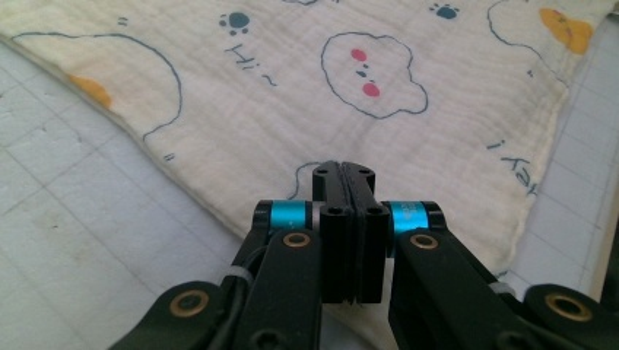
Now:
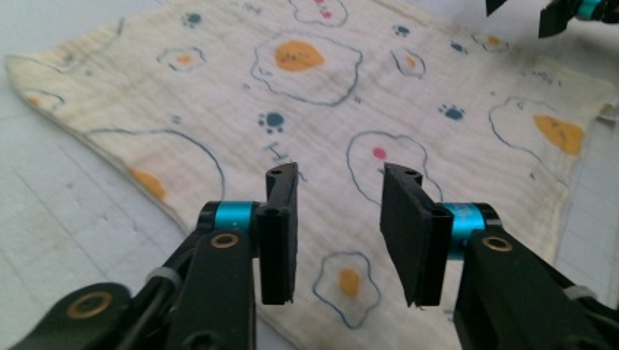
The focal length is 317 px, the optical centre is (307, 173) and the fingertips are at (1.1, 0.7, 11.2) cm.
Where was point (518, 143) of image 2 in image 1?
[518, 40]
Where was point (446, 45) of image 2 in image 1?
out of view
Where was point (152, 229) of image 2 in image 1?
[99, 139]
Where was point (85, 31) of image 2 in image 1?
out of view
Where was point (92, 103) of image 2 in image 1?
[20, 3]
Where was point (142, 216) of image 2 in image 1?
[86, 126]
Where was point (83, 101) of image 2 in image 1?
[10, 1]
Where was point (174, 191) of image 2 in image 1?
[122, 98]
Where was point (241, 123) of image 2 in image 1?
[200, 24]
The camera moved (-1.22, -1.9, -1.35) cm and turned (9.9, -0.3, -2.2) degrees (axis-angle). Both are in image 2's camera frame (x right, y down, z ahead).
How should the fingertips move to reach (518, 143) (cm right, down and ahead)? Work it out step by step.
Same point in image 1: (518, 40)
Lens distortion: small
Corrected for the turn = (518, 40) rotated by (-9.9, 0.3, 2.2) degrees = (513, 108)
Parallax in y = 108 - 143 = -35 px
Pixels from centre = 108 - 173 = -65 px
Depth = (focal length · move down - pixels from centre · move ahead) / parallax = (317 · (-1.9) - (-65) · (-1.35)) / (-35) = (-602.3 - 87.75) / (-35) = -690.05 / (-35) = 19.7 cm
Right of the camera ≈ 13.3 cm
Down from the camera ≈ -1.9 cm
From the fingertips = (right, down, depth) - fingertips = (13.3, -1.9, 19.7) - (1.1, 0.7, 11.2) = (12.2, -2.6, 8.5) cm
Between the fingers? no
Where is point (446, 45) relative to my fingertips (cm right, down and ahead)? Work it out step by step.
Same point in image 1: out of view, so can't triangulate
Depth by eye ≈ 27.0 cm
Right of the camera = (x - centre x) · depth / focal length = (446 - 307) · 27.0 / 317 = 11.8 cm
Down from the camera = (y - centre y) · depth / focal length = (45 - 173) · 27.0 / 317 = -10.9 cm
From the fingertips = (right, down, depth) - fingertips = (11.8, -10.9, 27.0) - (1.1, 0.7, 11.2) = (10.7, -11.6, 15.8) cm
Between the fingers? no
